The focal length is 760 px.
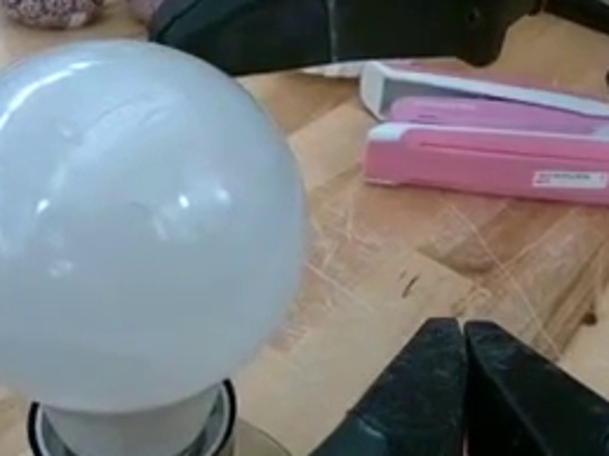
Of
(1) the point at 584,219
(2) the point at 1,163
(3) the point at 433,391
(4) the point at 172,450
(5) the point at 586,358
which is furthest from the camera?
(1) the point at 584,219

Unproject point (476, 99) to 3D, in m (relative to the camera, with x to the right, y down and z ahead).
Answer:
(0.085, -0.063, 0.369)

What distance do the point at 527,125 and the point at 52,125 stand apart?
284mm

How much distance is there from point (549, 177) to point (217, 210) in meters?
0.27

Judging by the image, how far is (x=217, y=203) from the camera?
0.358ft

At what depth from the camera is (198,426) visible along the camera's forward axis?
14.9 centimetres

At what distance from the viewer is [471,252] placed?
32.5cm

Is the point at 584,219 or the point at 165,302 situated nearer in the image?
the point at 165,302

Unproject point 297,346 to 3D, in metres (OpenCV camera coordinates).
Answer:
(-0.002, 0.043, 0.276)

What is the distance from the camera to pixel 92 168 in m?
0.10

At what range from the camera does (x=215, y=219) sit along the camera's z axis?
109 millimetres

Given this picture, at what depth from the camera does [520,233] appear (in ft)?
1.11

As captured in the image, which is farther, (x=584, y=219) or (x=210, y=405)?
(x=584, y=219)

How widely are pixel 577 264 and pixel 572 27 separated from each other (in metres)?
0.27

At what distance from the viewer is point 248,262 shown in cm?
11.2

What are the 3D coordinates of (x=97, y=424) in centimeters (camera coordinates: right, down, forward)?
(-3.4, 3.3, 13.0)

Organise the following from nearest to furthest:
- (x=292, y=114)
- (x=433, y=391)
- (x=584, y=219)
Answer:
1. (x=433, y=391)
2. (x=584, y=219)
3. (x=292, y=114)

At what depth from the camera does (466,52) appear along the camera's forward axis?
181mm

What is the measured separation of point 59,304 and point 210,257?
0.02 m

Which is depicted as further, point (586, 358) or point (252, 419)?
point (586, 358)

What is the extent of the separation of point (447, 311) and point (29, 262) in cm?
21.6

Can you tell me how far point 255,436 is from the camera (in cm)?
22.8

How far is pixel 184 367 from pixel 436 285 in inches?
8.17
